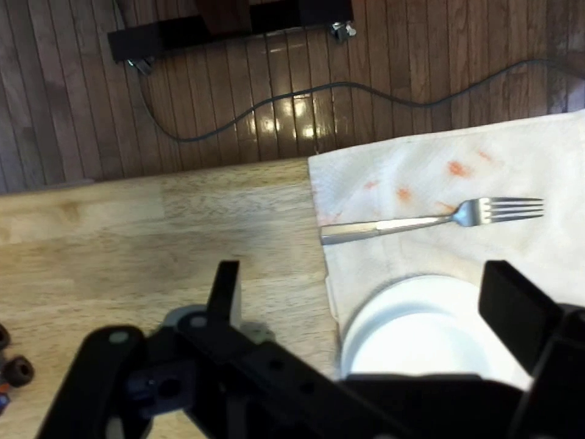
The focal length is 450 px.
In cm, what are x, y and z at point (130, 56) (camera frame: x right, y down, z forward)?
(-41.2, -41.5, 112.9)

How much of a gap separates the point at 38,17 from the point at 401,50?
3.405ft

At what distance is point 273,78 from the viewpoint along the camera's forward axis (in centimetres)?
130.3

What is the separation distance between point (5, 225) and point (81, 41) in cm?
103.2

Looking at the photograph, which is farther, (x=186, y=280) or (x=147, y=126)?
(x=147, y=126)

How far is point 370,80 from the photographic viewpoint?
1.328m

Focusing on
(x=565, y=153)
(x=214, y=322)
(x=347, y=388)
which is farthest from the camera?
(x=565, y=153)

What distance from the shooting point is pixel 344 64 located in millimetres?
1313

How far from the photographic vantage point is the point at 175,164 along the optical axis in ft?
4.357

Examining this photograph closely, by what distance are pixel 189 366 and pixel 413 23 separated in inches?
54.91

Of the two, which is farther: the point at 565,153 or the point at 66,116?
the point at 66,116

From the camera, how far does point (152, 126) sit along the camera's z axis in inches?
51.35

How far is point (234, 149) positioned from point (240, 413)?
1270 mm

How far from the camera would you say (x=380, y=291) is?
1.442ft

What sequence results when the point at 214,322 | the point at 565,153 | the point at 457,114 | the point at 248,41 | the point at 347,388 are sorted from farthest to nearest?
1. the point at 457,114
2. the point at 248,41
3. the point at 565,153
4. the point at 214,322
5. the point at 347,388

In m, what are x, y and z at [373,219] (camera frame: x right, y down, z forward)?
(0.077, 0.000, 0.429)

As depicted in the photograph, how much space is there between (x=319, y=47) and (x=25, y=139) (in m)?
0.906

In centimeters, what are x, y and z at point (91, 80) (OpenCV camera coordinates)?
(-57.9, -40.0, 127.5)

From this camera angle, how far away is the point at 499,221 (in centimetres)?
42.7

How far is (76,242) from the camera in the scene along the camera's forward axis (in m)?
0.425

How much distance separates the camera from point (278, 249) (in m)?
0.435

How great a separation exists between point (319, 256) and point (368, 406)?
36.0 centimetres

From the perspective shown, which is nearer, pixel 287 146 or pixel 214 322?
pixel 214 322
